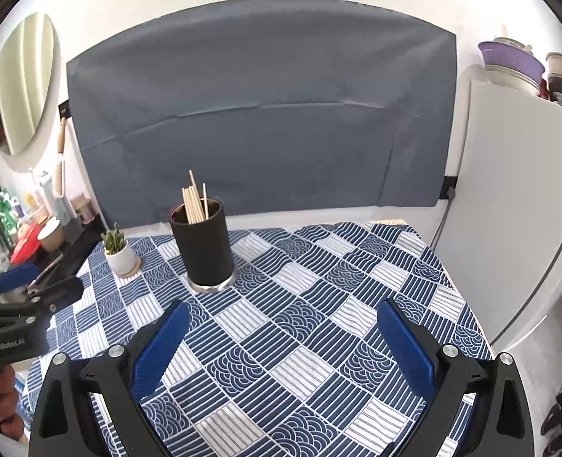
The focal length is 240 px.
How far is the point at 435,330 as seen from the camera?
343 mm

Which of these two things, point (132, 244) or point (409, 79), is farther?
point (132, 244)

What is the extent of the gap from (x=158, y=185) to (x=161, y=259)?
22.6 centimetres

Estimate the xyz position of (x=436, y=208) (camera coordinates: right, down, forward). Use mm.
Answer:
(571, -79, 719)

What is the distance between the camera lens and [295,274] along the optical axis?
1.617 ft

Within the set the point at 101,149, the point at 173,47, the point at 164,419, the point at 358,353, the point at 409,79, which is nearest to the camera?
the point at 164,419

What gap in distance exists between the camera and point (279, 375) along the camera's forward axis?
311 mm

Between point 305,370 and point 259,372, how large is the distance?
0.240 feet

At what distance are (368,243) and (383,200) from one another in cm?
20.2

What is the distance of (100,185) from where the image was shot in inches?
23.34

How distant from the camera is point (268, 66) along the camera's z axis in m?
0.466

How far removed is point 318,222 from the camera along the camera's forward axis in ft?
2.283

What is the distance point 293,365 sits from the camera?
32.5 cm

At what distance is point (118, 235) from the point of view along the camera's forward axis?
18.59 inches

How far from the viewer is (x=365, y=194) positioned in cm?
68.1

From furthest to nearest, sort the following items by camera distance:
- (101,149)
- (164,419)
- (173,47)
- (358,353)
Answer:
(101,149), (173,47), (358,353), (164,419)

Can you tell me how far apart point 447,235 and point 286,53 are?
2.675ft

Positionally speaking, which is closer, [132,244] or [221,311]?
[221,311]

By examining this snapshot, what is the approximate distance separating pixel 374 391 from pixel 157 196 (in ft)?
2.364

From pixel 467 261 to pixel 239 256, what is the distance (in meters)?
0.742

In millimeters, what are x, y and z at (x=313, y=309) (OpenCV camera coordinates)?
(59, 150, 412)

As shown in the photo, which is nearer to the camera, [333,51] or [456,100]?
[333,51]

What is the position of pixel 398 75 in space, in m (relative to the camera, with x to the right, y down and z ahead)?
(0.316, -0.416, 0.475)
